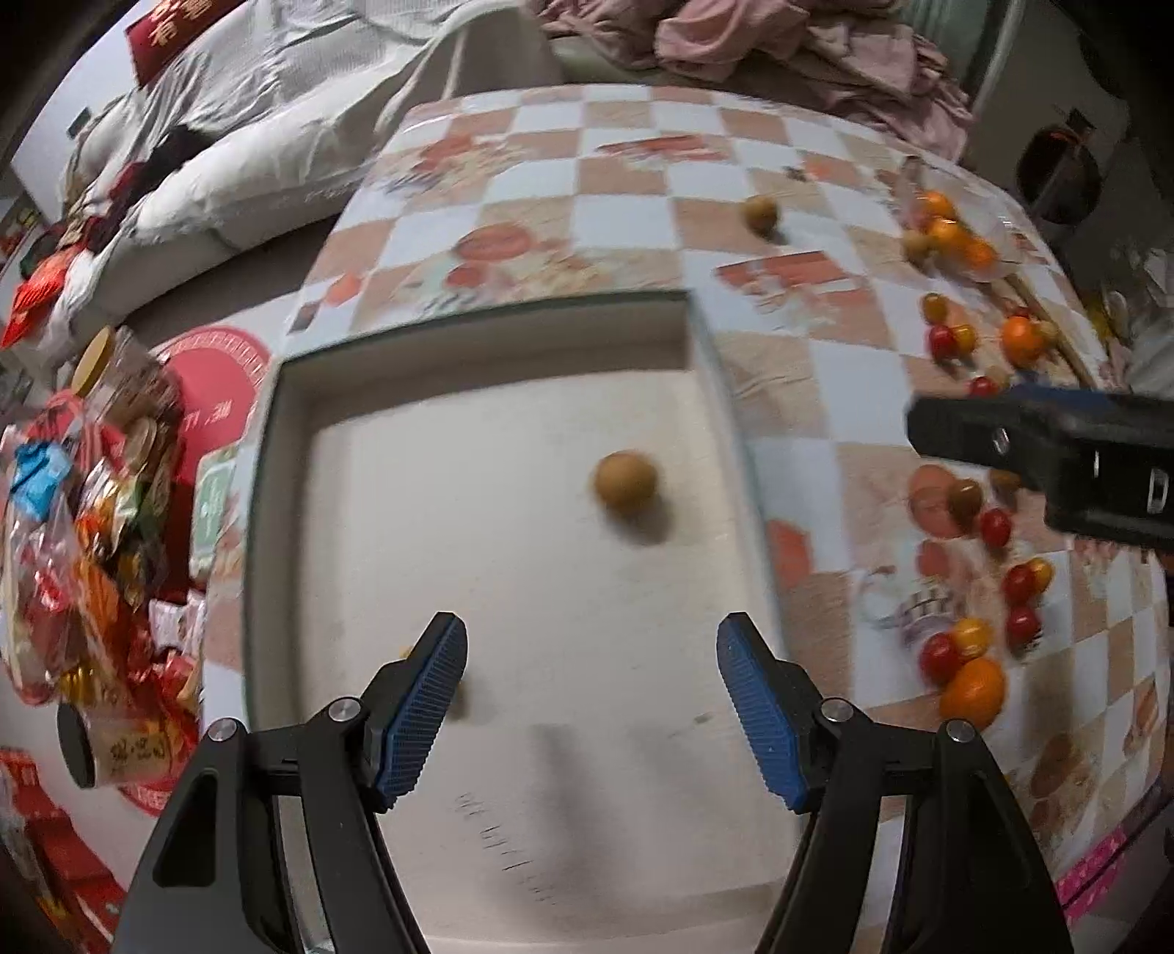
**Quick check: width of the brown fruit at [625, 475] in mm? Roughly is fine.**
Side to side, the width of the brown fruit at [625, 475] is about 24 mm.

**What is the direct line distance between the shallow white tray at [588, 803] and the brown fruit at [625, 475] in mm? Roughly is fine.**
The distance separating the shallow white tray at [588, 803] and the brown fruit at [625, 475] is roughly 128 mm.

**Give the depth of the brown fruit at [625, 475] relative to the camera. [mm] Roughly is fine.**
The scene depth at the brown fruit at [625, 475] is 166 mm.

